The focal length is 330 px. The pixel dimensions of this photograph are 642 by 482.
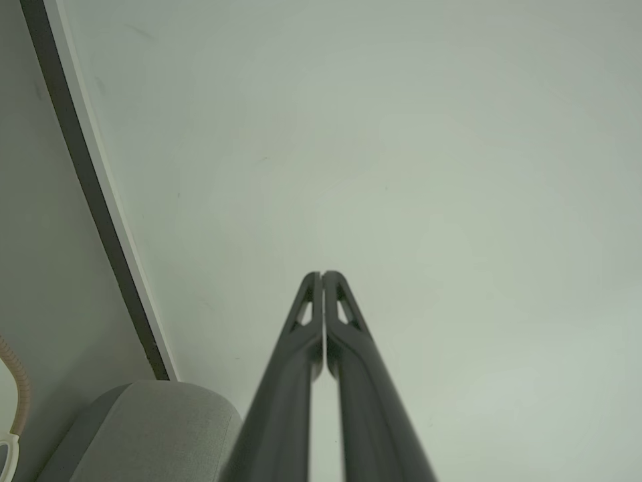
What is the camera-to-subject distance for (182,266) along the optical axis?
74.5 cm

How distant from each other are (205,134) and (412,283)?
0.535m

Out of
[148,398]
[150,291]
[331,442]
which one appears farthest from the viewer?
[331,442]

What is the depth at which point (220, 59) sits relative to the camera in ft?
1.767

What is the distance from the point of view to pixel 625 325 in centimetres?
78.7

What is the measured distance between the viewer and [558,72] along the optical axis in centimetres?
53.6

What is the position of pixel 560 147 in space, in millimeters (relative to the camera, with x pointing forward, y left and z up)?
(593, -434, 170)

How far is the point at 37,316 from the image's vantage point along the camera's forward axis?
0.544 m

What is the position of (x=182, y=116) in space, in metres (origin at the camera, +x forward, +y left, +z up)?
(0.584, 0.248, 0.222)

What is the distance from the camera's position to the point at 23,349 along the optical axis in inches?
20.31

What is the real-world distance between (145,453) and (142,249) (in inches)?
16.24

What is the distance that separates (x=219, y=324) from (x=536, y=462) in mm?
1234

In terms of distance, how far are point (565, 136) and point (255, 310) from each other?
73.4 centimetres

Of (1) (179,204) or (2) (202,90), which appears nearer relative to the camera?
(2) (202,90)

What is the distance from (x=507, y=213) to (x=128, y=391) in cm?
84.6

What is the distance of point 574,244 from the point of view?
0.685m

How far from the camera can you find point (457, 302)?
772 millimetres

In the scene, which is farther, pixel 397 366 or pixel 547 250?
pixel 397 366

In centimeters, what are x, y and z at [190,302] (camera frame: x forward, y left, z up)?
(79.8, 32.5, -15.5)

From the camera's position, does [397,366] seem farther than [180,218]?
Yes

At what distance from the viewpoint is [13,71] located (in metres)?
0.495

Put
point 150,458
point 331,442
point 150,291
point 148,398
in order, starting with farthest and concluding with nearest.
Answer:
point 331,442, point 150,291, point 148,398, point 150,458

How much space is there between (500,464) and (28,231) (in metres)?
1.547
